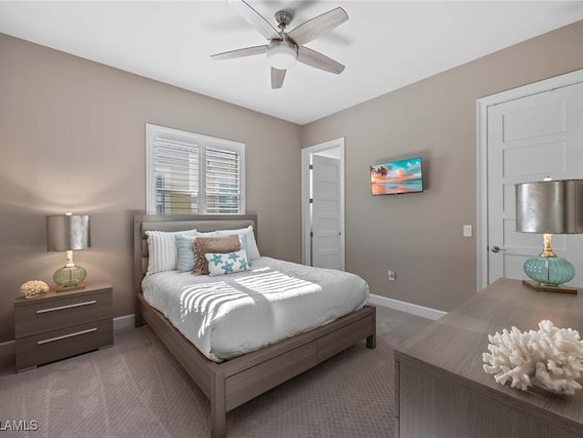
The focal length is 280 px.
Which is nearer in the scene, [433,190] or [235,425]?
[235,425]

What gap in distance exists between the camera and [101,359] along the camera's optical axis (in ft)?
8.15

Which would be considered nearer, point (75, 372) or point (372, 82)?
point (75, 372)

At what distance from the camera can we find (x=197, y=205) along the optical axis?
12.4 feet

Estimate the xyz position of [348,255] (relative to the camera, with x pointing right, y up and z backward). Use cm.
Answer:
(88, -56, -425)

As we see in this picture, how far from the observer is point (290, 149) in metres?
4.84

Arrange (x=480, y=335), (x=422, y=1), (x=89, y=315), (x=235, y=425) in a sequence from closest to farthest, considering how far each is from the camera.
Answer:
(x=480, y=335) < (x=235, y=425) < (x=422, y=1) < (x=89, y=315)

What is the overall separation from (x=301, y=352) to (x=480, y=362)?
132 centimetres

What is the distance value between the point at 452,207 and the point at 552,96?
129 cm

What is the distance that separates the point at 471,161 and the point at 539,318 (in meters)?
2.13

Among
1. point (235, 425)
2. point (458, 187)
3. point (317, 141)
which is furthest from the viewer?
point (317, 141)

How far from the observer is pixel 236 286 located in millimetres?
2301

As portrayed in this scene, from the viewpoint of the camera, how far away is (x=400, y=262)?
3630mm

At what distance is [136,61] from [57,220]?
1807 millimetres

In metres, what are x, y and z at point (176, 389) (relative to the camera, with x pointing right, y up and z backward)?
(-0.84, -1.25, -2.07)

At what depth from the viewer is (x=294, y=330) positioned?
2.01 meters

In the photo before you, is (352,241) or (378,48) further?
(352,241)

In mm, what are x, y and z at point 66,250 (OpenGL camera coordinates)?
(-1973, -278, -2476)

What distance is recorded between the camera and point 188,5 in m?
2.21

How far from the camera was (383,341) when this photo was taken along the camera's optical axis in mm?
2795

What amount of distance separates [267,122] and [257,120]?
0.65 feet

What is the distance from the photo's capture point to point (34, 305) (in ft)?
7.55

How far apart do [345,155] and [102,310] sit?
3565 millimetres
